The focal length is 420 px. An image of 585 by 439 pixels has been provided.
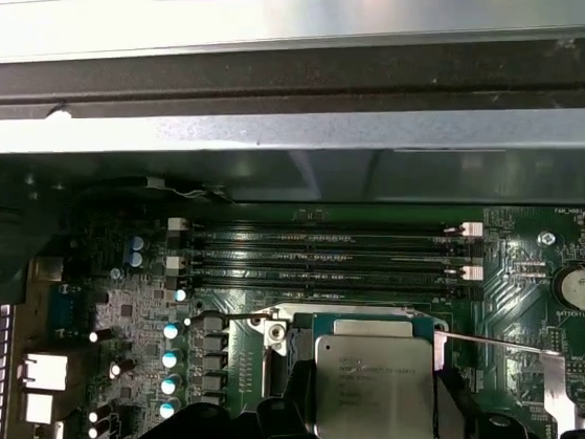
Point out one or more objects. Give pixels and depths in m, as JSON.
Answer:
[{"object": "thin locking lever", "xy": [518, 348], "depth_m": 0.201}, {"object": "case wall", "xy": [288, 130], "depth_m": 0.074}, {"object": "motherboard", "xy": [518, 256], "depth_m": 0.206}]

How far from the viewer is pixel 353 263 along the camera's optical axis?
21.5 centimetres

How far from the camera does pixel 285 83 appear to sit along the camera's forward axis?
7.4 centimetres

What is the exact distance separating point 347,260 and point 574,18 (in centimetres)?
18.2

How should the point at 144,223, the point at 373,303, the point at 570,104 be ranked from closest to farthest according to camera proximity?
the point at 570,104 < the point at 373,303 < the point at 144,223

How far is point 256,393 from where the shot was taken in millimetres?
218

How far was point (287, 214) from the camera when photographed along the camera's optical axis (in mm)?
223

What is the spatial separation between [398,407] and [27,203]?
16.9 cm

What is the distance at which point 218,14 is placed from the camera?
0.854ft

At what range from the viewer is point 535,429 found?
198 millimetres

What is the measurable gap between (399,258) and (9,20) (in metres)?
0.307

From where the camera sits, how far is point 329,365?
0.148 meters

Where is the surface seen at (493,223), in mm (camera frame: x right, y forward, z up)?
(101, 209, -2)

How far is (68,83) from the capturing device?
80 mm

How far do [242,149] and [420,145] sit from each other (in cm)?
3.1

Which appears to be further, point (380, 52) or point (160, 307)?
point (160, 307)

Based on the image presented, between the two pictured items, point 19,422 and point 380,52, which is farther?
point 19,422

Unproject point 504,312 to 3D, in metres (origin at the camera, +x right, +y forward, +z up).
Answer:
(0.104, 0.204, -0.046)
